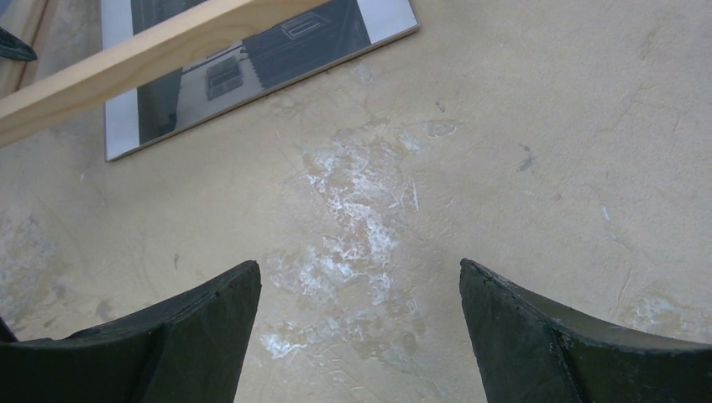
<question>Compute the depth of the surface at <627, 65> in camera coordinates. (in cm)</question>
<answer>23.2</answer>
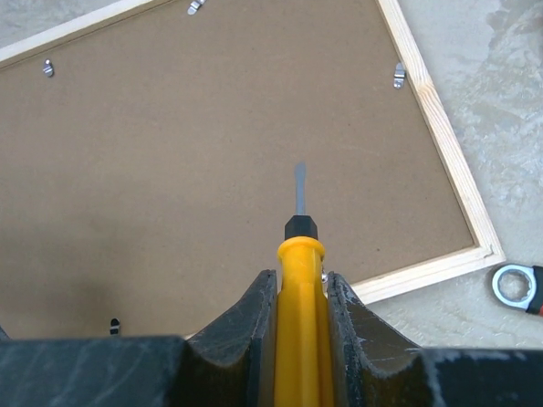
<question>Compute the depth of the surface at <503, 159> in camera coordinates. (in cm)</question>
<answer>29.1</answer>
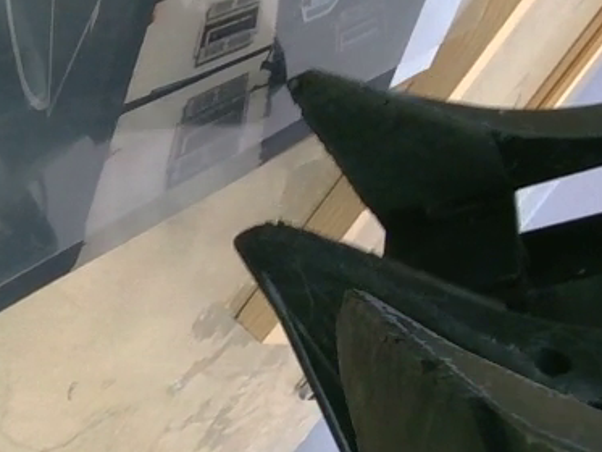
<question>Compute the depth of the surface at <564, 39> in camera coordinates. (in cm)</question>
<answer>61.8</answer>
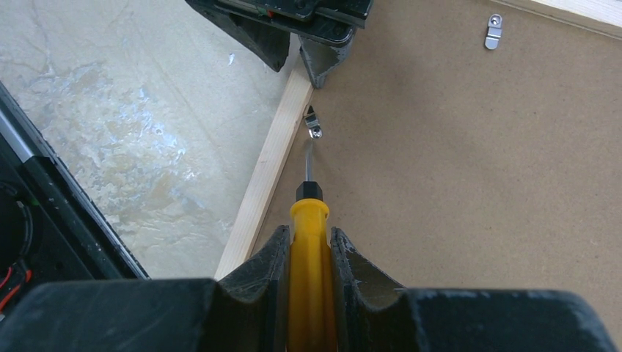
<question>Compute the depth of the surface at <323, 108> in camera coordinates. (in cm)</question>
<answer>20.5</answer>
